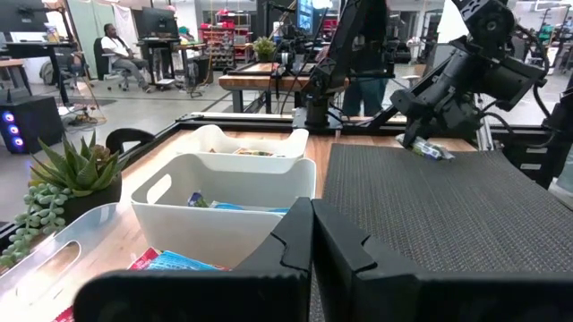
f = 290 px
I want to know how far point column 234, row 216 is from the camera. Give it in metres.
approx. 0.276 m
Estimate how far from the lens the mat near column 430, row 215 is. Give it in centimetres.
approx. 41.3 cm
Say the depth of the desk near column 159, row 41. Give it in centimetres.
approx. 419.9 cm
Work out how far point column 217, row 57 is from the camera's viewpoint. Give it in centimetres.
approx. 448.0 cm
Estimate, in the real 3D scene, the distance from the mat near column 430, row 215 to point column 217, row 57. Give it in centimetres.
approx. 460.7 cm
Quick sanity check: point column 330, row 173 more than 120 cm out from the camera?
no
